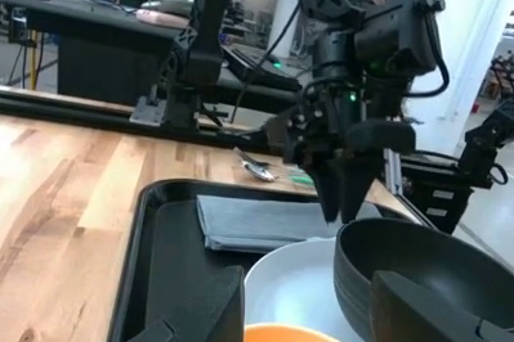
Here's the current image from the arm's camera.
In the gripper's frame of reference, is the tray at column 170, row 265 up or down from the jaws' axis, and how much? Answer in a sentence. In the end effector's frame, the vertical correction needed to align with the tray at column 170, row 265 is 12.9 centimetres down.
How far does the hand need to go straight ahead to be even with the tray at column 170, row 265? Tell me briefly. Approximately 26.2 centimetres.
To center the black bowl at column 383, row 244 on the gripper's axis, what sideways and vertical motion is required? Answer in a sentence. It's 9.4 centimetres to the right and 10.6 centimetres down.
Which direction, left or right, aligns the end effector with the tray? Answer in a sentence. I'd say left.
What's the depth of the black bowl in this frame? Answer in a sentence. I'd estimate 38.9 centimetres.
